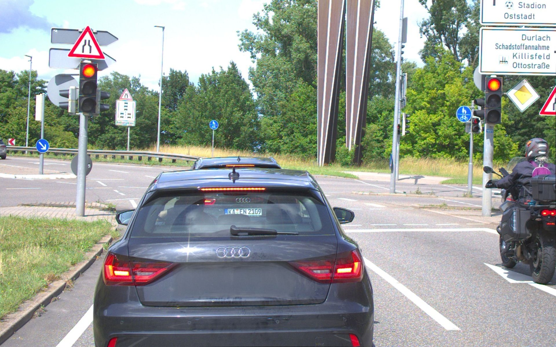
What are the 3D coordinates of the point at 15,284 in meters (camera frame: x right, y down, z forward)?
(-2.73, 1.19, 10.40)

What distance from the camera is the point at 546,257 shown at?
11.4 m

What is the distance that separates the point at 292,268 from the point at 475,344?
2840 mm

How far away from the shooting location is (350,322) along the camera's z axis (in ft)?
18.6

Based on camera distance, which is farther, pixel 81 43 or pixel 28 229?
pixel 81 43

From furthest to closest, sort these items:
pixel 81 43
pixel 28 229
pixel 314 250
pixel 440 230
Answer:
1. pixel 81 43
2. pixel 440 230
3. pixel 28 229
4. pixel 314 250

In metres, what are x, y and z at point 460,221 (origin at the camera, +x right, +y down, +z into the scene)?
(3.95, 1.11, 21.31)

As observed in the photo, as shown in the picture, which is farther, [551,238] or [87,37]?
[87,37]

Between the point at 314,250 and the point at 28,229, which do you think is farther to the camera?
the point at 28,229

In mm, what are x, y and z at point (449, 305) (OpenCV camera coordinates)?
(1734, 1348, 9926)

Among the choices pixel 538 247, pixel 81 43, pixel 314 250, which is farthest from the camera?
pixel 81 43

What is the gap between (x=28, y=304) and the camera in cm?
919

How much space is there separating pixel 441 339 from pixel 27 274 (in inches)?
199

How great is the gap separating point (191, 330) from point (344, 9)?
6022 centimetres

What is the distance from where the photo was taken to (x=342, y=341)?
225 inches

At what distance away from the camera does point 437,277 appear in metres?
12.2

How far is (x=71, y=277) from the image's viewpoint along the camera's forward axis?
11501 mm

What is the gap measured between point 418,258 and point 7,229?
6.69 meters

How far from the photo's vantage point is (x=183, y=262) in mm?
5746

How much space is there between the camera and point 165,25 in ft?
198

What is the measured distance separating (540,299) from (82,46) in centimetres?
1419

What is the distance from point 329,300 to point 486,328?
336 centimetres

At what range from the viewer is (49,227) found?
694 inches
